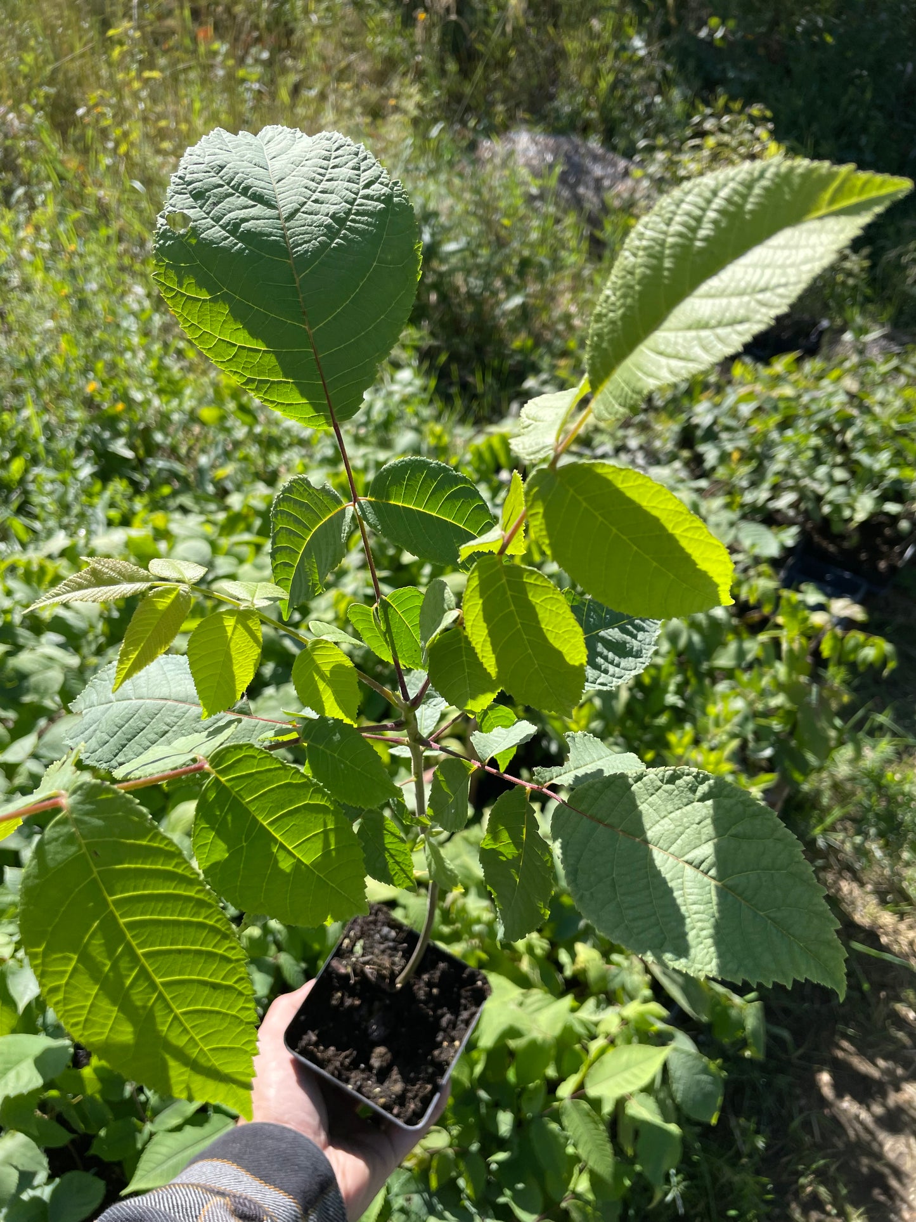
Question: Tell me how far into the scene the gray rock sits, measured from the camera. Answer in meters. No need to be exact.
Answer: 3.6 m

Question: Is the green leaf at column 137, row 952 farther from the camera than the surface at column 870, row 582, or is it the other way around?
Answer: the surface at column 870, row 582

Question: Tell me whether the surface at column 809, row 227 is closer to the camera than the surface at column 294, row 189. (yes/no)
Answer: yes

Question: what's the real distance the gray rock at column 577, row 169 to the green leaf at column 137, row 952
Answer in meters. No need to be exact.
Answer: 3.6 m

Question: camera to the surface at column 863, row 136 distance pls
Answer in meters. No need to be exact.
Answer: 3.7 m

